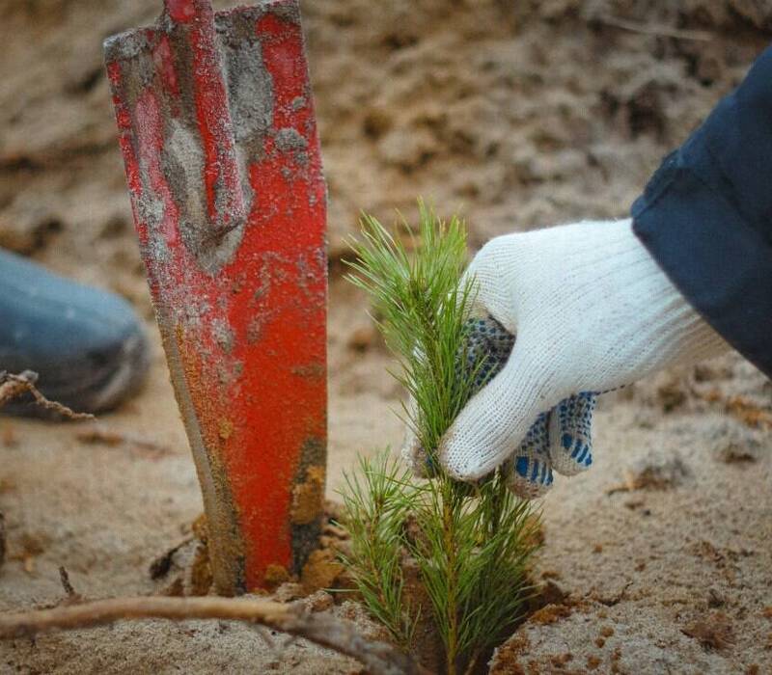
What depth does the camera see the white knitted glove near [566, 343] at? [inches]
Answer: Roughly 20.9 in from the viewpoint.
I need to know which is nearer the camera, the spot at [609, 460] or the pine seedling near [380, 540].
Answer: The pine seedling near [380, 540], by the look of it.
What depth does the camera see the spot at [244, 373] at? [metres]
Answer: I'd estimate 0.608 m.
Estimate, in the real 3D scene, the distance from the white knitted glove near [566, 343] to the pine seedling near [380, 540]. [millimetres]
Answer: Somewhere around 133 mm.
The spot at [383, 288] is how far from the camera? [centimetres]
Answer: The spot at [383, 288] sits about 56.4 cm away.
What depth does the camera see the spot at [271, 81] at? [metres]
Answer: The spot at [271, 81] sits about 0.590 m away.
